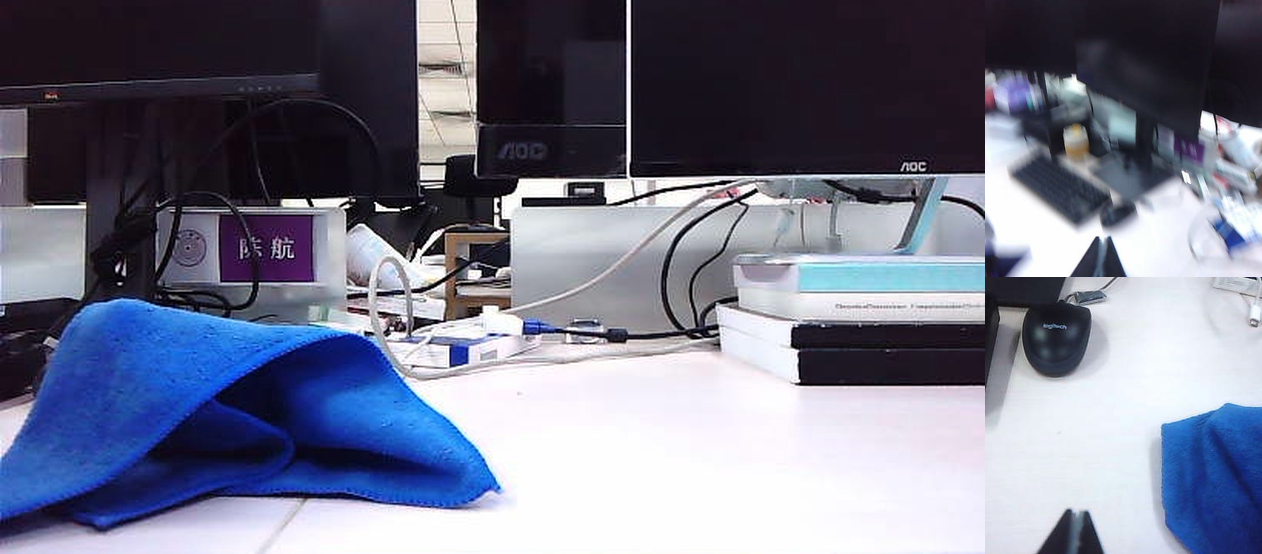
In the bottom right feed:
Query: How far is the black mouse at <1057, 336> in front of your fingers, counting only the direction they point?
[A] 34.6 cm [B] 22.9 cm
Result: B
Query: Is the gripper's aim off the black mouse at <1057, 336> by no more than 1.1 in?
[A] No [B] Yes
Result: A
